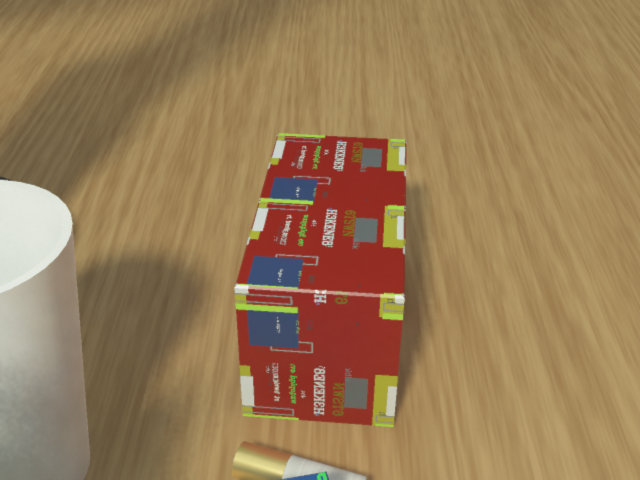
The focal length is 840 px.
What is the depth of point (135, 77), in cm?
62.1
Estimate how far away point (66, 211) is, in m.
0.275
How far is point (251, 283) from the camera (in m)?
0.310
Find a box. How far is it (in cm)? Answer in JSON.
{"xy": [325, 282], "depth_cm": 31.0}
